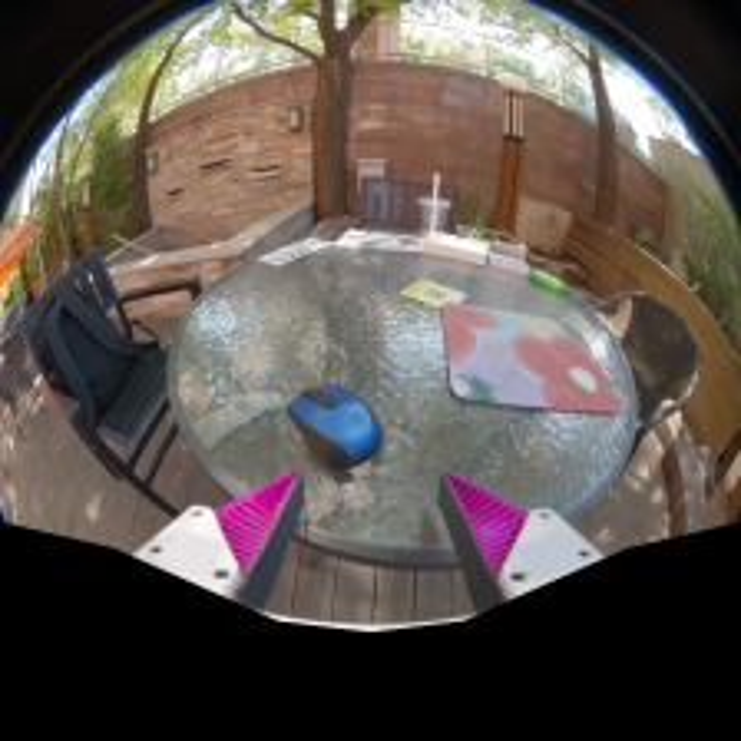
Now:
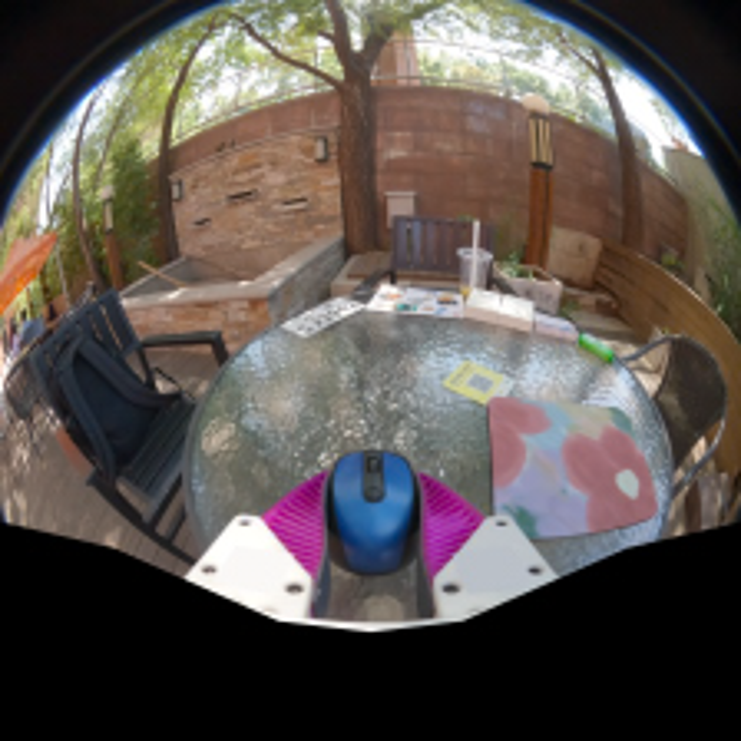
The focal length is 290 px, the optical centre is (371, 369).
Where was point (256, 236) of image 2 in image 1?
[227, 203]
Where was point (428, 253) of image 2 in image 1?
[394, 212]
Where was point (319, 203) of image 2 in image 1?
[290, 170]
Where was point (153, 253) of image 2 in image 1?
[127, 225]
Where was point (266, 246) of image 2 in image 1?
[236, 213]
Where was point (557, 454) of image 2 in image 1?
[507, 345]
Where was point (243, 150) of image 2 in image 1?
[219, 121]
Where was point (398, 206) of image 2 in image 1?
[368, 171]
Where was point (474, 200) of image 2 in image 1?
[445, 169]
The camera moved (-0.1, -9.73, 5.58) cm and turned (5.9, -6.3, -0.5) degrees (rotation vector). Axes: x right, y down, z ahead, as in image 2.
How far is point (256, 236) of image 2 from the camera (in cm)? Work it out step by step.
Match in image 1: (227, 203)
Lens distortion: too large to triangulate
Estimated depth ~ 317.9 cm
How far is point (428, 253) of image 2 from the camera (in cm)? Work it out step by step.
Match in image 1: (394, 212)
Lens distortion: too large to triangulate
Estimated depth ~ 125.7 cm
